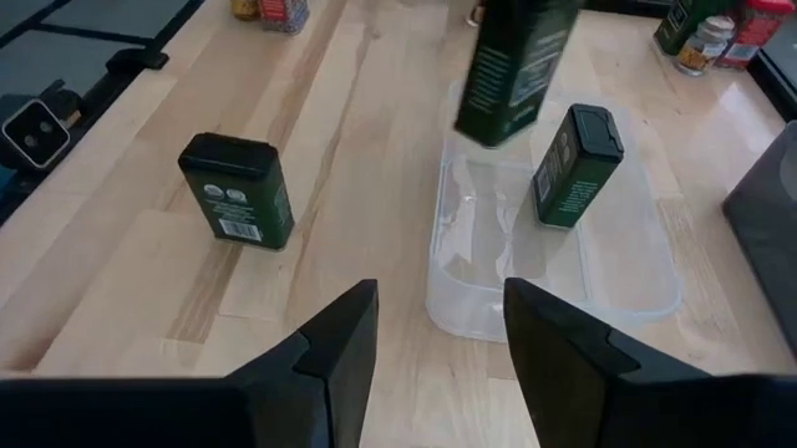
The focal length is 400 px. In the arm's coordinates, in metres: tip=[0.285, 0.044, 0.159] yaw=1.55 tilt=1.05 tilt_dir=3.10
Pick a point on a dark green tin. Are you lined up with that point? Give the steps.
Dark green tin: at (231, 168)
Spot straight below the gripper: (408, 434)
Error right in the image ≈ -0.112 m
Error up in the image ≈ 0.128 m
Image right, in the arm's axes = (cos(yaw), sin(yaw)) = (cos(1.55), sin(1.55)) = (0.021, 1.000)
Image up, in the arm's axes = (-sin(yaw), cos(yaw)) = (-1.000, 0.021)
Move = error right × image right + error up × image up = -0.112 × (0.021, 1.000) + 0.128 × (-1.000, 0.021) = (-0.130, -0.109) m
Target = tip + move = (0.285, 0.044) + (-0.130, -0.109) = (0.155, -0.065) m
Length of the move = √((-0.130)² + (-0.109)²) = 0.170 m
Lined up (within 0.02 m)? 0.170 ≥ 0.02, so no
